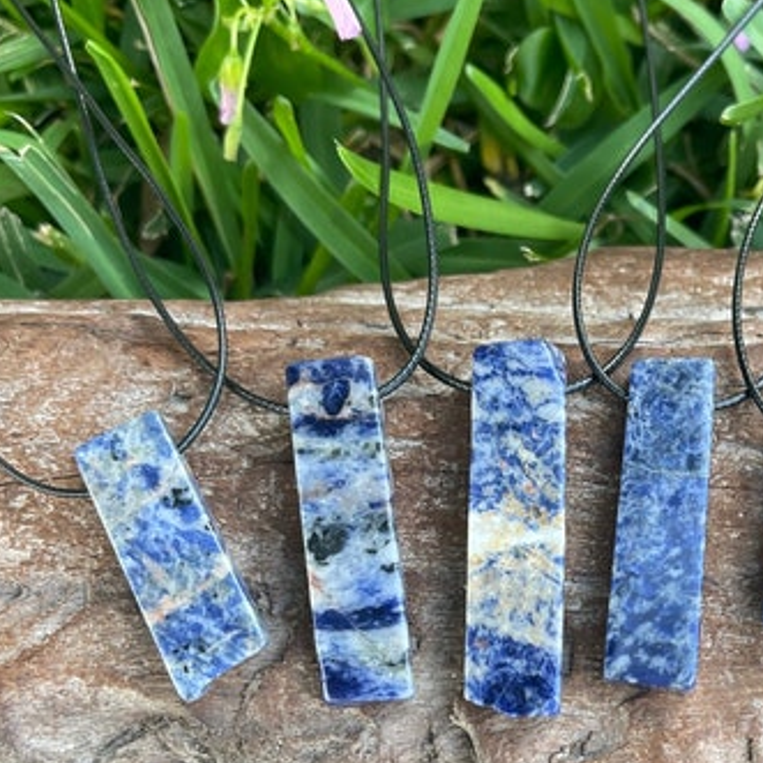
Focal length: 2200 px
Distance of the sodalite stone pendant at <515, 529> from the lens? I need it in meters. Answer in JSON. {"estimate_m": 0.274}
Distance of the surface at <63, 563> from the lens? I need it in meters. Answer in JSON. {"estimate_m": 0.279}
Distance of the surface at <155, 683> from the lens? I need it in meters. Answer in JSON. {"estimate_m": 0.277}
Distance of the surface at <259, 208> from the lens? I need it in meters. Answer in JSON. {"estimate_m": 0.333}
